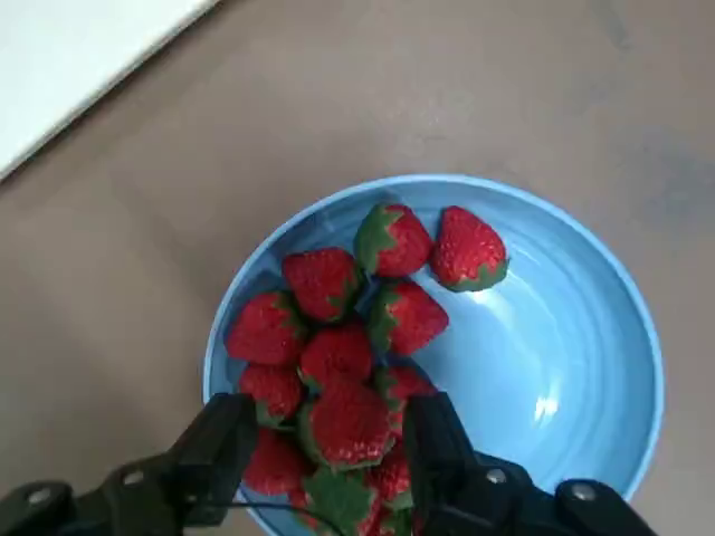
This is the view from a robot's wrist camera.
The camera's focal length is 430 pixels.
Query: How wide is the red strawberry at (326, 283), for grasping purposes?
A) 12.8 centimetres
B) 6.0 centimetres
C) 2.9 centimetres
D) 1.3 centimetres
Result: C) 2.9 centimetres
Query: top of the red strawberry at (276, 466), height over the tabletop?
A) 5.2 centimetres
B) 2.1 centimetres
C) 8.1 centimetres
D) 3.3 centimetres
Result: D) 3.3 centimetres
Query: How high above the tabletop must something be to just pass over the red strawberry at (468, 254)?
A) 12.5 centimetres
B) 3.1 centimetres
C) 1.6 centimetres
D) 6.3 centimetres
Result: B) 3.1 centimetres
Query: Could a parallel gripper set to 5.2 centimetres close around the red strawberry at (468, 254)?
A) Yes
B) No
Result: A) Yes
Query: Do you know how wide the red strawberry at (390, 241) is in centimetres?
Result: 2.9 centimetres
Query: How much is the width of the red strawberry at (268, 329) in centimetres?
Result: 3.0 centimetres
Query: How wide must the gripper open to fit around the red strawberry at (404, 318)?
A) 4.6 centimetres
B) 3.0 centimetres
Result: B) 3.0 centimetres
